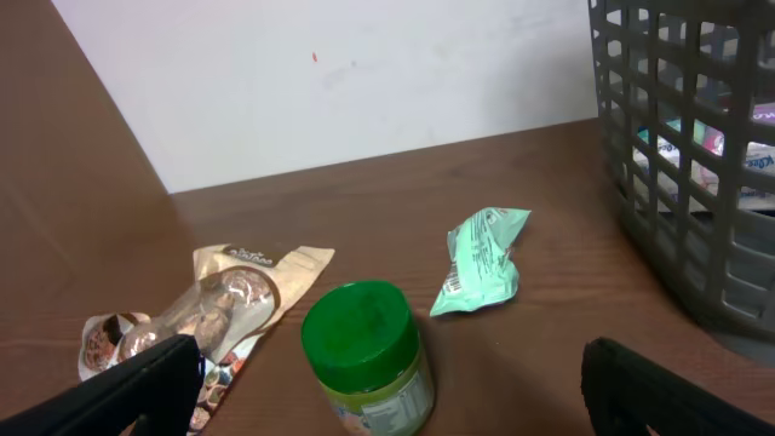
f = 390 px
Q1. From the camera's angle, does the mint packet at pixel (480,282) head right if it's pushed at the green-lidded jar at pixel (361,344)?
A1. no

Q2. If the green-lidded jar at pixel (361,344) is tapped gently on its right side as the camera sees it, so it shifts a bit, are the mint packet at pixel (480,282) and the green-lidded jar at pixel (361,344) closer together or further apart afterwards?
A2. further apart

